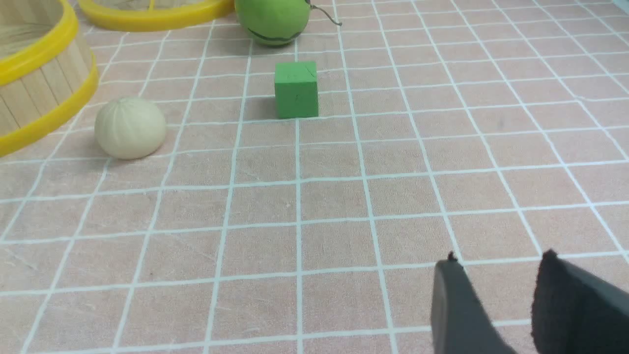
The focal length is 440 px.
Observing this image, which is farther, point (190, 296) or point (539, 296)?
point (190, 296)

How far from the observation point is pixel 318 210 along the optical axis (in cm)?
30.3

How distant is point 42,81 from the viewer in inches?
14.24

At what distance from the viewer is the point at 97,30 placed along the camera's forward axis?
0.522 meters

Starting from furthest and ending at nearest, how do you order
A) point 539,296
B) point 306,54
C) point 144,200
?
point 306,54 → point 144,200 → point 539,296

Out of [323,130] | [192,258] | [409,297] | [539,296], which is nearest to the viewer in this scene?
[539,296]

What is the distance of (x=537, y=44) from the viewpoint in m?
0.451

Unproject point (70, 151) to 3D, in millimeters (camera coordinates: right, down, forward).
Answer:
(-203, -27, 359)

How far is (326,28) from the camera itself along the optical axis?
500 millimetres

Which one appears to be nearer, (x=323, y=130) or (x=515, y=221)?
(x=515, y=221)

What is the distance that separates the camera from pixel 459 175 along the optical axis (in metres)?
0.321

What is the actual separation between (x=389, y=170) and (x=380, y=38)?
209 millimetres

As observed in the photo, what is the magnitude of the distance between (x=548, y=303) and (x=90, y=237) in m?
0.279

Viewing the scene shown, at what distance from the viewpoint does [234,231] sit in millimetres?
292

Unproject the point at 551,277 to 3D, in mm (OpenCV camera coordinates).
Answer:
(51, 21, 100)

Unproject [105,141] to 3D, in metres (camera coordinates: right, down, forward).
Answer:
(-0.161, -0.032, 0.332)

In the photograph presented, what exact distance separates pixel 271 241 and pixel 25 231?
16.6 centimetres

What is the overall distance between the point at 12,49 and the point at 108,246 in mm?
280

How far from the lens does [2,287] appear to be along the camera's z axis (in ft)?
0.877

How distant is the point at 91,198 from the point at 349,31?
31.6 cm

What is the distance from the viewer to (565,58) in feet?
1.406

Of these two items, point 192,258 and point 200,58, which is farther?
point 200,58

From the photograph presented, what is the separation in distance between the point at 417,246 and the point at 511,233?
6.0cm
